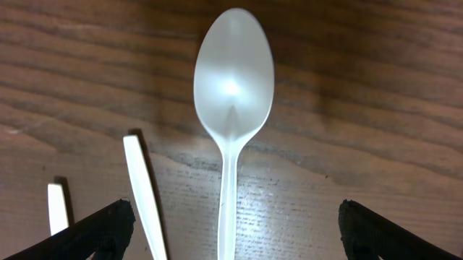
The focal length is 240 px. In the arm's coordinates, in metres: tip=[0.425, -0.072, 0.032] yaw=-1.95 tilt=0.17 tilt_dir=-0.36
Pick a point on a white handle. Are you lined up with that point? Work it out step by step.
White handle: pixel (227, 206)
Where the gripper would land: (231, 169)
Gap right in the picture ~ -0.003 m
Gap up in the picture ~ -0.025 m
Picture right, in the arm's axes = (cos(yaw), sin(yaw)) = (cos(-1.95), sin(-1.95)) = (-0.370, -0.929)
Picture up, in the arm's axes = (-sin(yaw), cos(yaw)) = (0.929, -0.370)
Move = gap right * picture right + gap up * picture up = -0.003 * (-0.370, -0.929) + (-0.025) * (0.929, -0.370) = (-0.022, 0.012) m
New position = tip + move = (0.425, -0.072) + (-0.022, 0.012) = (0.403, -0.060) m
Length of the move = sqrt((-0.022)**2 + 0.012**2) = 0.025 m
Lined up (within 0.02 m)? 0.025 >= 0.02, so no
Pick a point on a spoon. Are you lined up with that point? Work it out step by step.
Spoon: pixel (234, 69)
Where the gripper would land: (231, 169)
Gap right in the picture ~ 0.000 m
Gap up in the picture ~ 0.055 m
Picture right, in the arm's axes = (cos(yaw), sin(yaw)) = (cos(-1.95), sin(-1.95)) = (-0.370, -0.929)
Picture up, in the arm's axes = (-sin(yaw), cos(yaw)) = (0.929, -0.370)
Move = gap right * picture right + gap up * picture up = 0.000 * (-0.370, -0.929) + 0.055 * (0.929, -0.370) = (0.051, -0.020) m
New position = tip + move = (0.425, -0.072) + (0.051, -0.020) = (0.476, -0.092) m
Length of the move = sqrt(0.051**2 + (-0.020)**2) = 0.055 m
Lined up (within 0.02 m)? 0.055 >= 0.02, so no
